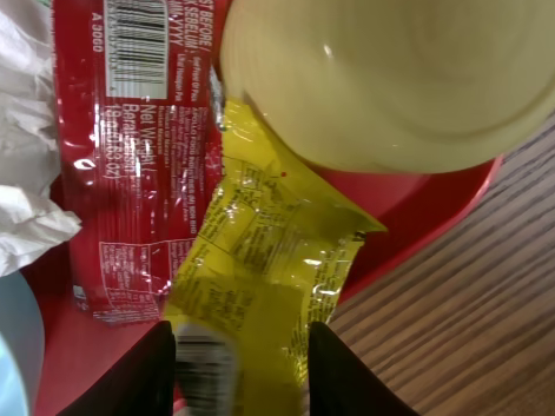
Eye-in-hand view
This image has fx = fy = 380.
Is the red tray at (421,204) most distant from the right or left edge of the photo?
Left.

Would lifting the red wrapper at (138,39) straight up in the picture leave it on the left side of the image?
Yes.

